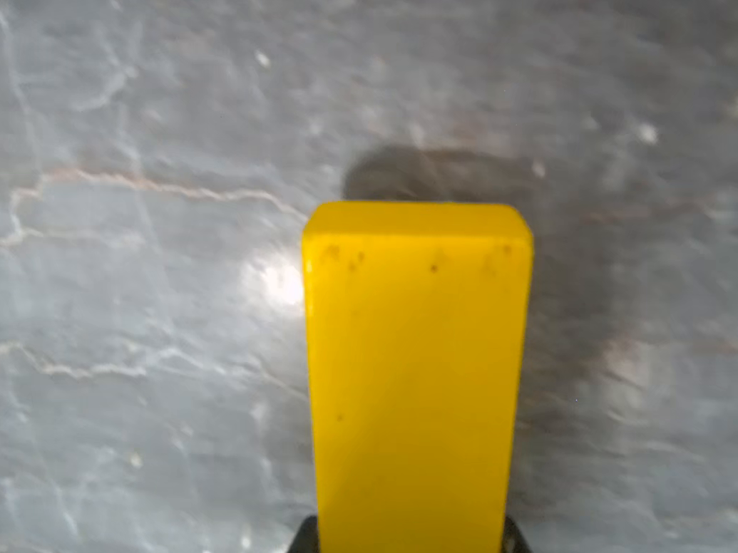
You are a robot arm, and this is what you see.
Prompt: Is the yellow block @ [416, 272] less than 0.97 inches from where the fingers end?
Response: no

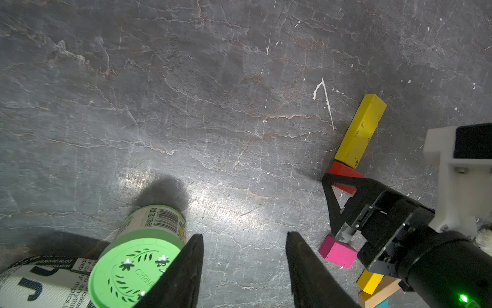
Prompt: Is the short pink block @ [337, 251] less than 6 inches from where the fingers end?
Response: no

